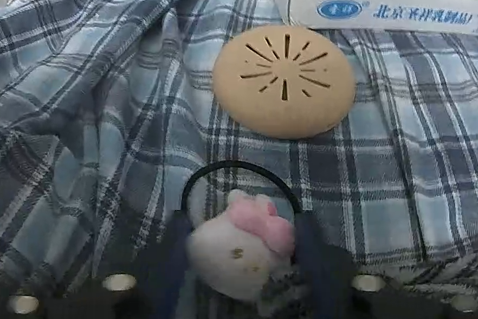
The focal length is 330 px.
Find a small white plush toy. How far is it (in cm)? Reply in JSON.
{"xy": [232, 250], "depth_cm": 11.0}
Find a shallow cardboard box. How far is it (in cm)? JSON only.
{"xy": [311, 3], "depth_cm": 20.4}
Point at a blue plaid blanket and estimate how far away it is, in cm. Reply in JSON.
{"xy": [27, 155], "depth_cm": 12.3}
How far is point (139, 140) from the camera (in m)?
0.170
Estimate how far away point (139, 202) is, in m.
0.153
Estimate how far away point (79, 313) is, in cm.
6.1
